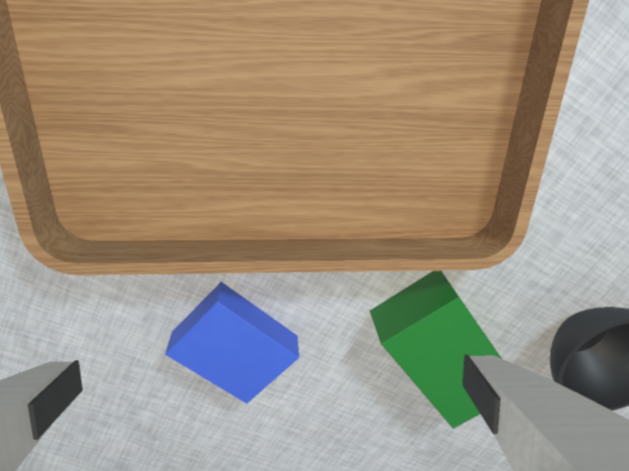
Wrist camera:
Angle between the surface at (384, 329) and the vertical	0 deg
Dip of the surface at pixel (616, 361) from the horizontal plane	56 deg
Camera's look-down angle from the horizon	64 deg
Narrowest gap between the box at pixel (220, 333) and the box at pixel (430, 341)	2.5in
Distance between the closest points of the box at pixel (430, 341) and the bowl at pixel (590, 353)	0.9in
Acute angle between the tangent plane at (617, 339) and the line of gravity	41 deg
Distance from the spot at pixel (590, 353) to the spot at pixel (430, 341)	6.7in
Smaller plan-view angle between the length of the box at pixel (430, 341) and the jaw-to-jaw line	55 deg
